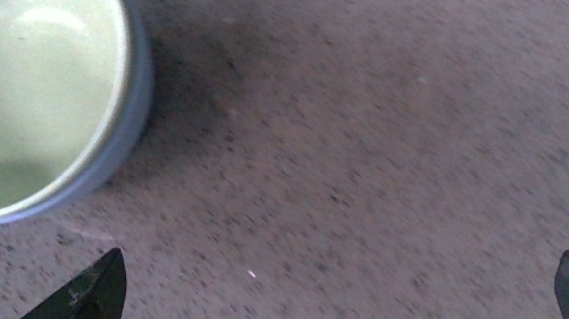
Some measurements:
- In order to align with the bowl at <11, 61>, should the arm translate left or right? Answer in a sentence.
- Relative to my fingers, the bowl at <11, 61> is on my left.
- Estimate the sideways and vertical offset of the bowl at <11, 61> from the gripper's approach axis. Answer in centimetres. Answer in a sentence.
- The sideways and vertical offset from the gripper's axis to the bowl at <11, 61> is 15.6 cm to the left and 3.1 cm down.
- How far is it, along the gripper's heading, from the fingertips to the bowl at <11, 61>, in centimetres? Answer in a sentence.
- Counting only the direction the gripper points, the bowl at <11, 61> is ahead of the jaw tips by 18.7 cm.
